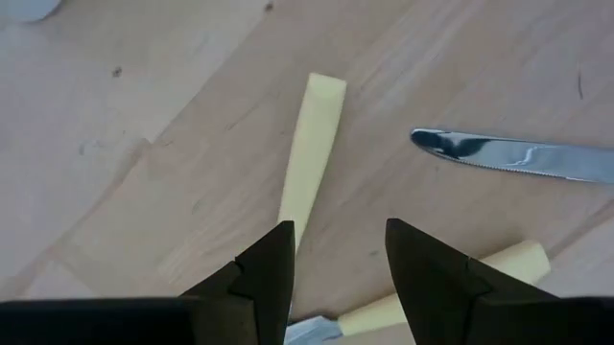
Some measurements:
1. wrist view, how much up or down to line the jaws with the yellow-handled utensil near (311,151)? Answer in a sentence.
For the arm to point straight at the yellow-handled utensil near (311,151), its up/down shift in the gripper's own frame is 1.6 centimetres up.
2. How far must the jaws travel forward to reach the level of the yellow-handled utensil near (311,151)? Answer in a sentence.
Along where the gripper points, the separation between its tips and the yellow-handled utensil near (311,151) is 4.4 centimetres.
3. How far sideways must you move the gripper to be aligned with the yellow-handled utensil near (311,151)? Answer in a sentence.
Measured left/right from the fingertips, the yellow-handled utensil near (311,151) sits 0.9 centimetres left.
